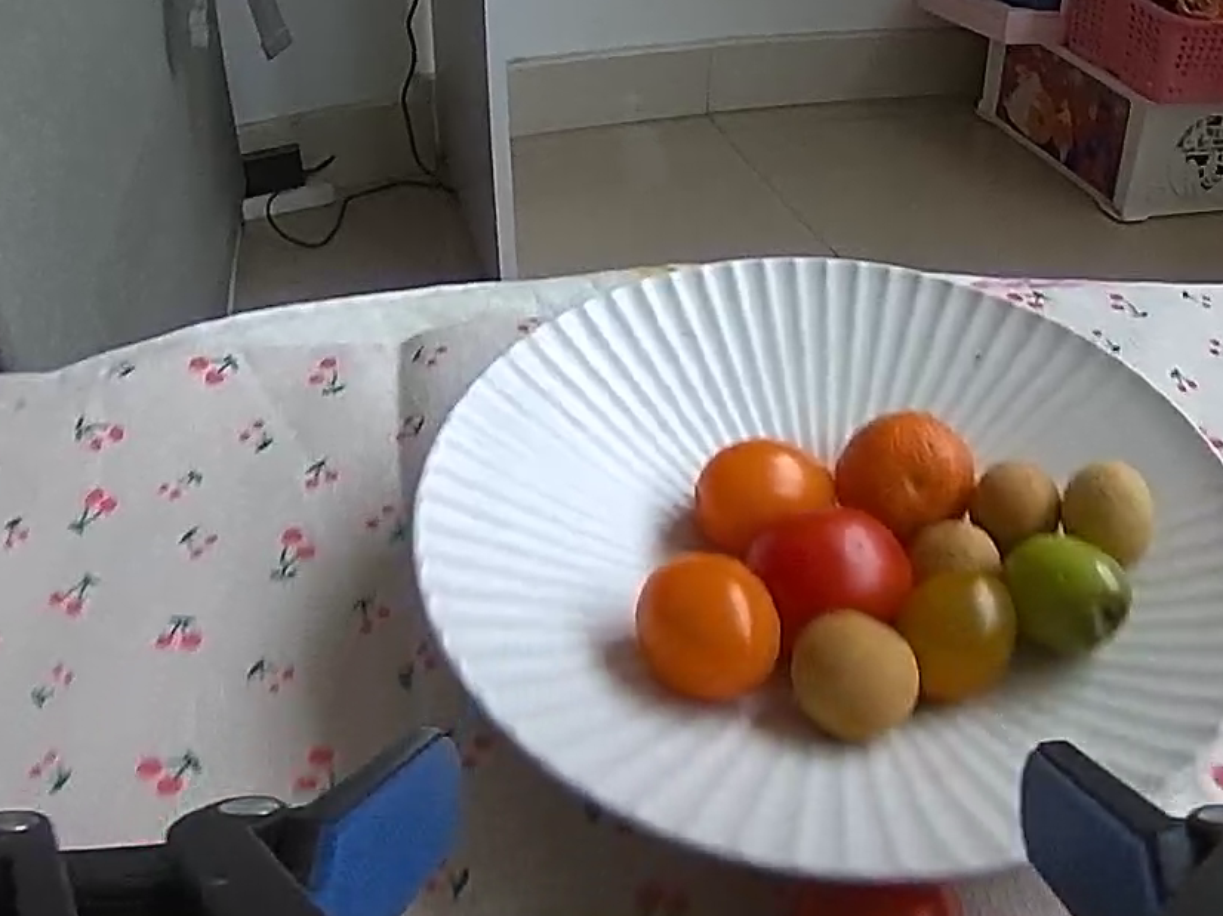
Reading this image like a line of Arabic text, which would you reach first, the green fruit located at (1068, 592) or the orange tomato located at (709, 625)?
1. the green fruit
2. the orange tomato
1
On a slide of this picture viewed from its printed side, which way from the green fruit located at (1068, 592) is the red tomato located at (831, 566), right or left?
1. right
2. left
2
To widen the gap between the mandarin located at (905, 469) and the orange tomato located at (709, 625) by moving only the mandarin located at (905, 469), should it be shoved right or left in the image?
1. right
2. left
1
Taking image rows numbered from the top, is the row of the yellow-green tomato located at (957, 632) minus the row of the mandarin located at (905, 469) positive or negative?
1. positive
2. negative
1
